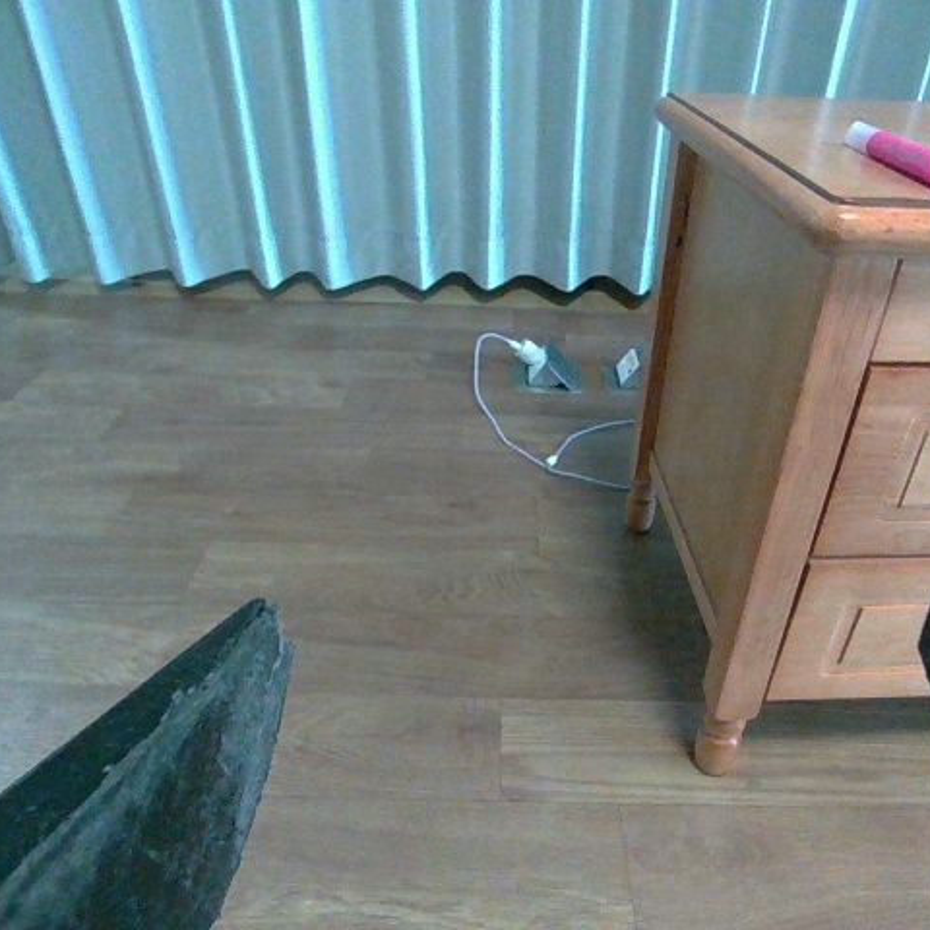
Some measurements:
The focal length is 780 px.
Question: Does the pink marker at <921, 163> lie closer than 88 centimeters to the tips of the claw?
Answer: yep

